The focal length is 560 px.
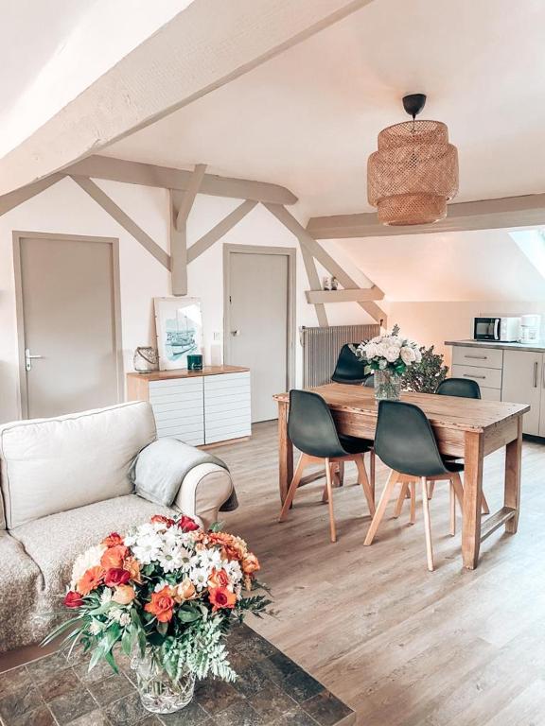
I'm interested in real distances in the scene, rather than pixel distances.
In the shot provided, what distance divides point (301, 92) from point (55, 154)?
1.59m

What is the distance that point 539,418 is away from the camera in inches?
221

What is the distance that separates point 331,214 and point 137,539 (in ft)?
18.5

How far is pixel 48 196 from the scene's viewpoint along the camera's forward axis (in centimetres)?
486

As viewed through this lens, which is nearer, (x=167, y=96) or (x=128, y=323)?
(x=167, y=96)

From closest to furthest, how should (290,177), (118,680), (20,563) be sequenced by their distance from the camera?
(118,680)
(20,563)
(290,177)

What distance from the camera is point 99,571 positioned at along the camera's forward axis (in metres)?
1.41

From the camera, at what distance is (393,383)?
3.67 meters

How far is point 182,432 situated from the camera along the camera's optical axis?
17.3ft

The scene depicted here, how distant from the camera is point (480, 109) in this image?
3.56 meters

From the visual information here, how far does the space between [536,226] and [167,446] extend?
4.06 meters

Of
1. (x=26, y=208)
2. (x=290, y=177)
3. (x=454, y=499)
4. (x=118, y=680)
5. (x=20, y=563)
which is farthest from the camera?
(x=290, y=177)

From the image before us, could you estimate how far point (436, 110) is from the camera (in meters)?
3.60

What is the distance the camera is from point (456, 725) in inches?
77.6

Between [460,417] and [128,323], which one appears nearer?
[460,417]

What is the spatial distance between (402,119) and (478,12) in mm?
1466

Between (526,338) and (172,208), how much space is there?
13.1ft

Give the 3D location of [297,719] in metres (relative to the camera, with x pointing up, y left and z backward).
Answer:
(-0.91, -0.06, -1.43)

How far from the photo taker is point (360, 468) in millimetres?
3682

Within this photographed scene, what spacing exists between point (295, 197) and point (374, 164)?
3.17 metres

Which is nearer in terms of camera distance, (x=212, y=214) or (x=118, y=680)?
(x=118, y=680)

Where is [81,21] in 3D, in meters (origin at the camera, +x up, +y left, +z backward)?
(1.14, 0.64, -1.88)

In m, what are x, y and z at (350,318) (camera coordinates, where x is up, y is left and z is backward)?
(0.60, -1.05, -7.52)
